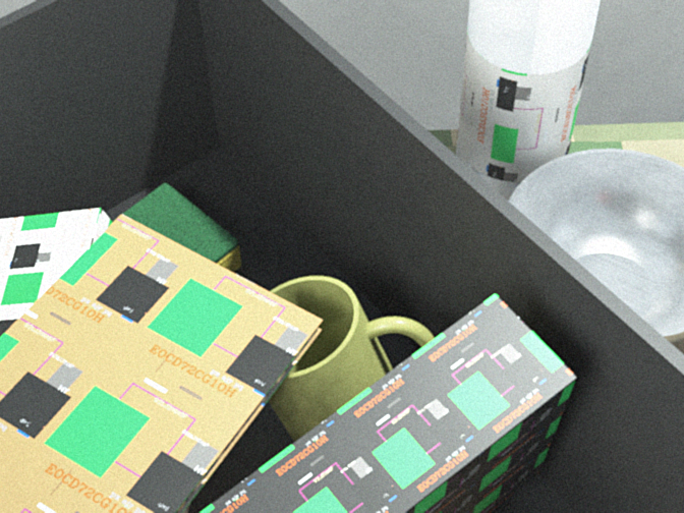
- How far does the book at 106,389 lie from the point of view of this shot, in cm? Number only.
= 66.0
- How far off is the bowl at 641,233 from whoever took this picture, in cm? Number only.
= 90.8
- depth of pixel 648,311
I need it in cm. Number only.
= 87.5
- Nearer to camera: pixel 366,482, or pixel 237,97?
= pixel 366,482
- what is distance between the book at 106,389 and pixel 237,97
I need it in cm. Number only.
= 30.9
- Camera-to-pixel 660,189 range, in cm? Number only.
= 89.6
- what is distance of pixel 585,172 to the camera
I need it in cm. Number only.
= 90.0
